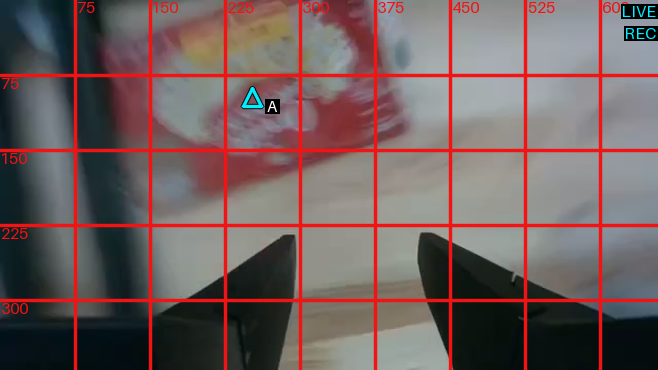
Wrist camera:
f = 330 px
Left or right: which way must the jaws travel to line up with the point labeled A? left
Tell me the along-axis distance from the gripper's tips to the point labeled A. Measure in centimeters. approximately 10.1 cm
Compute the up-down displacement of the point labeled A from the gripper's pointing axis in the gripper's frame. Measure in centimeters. up 3.9 cm
